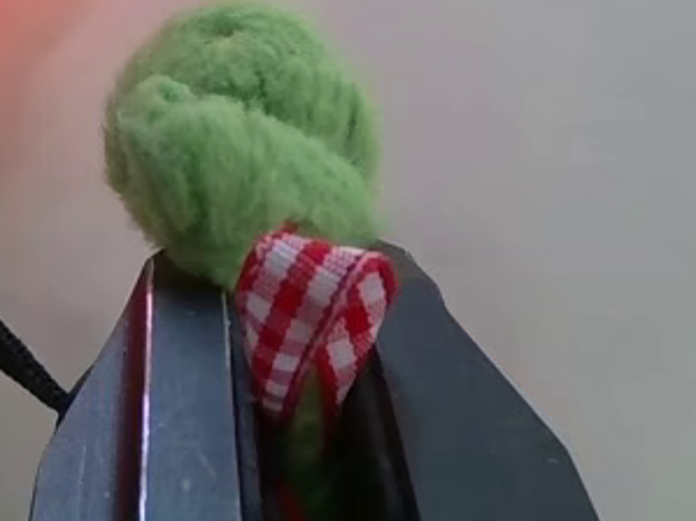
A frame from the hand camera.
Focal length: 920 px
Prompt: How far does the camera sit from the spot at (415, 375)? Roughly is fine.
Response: 7 cm

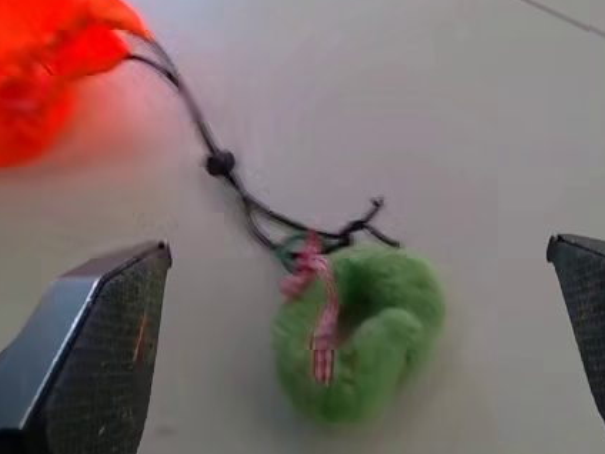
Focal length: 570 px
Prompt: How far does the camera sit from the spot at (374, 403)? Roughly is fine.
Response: 17 cm

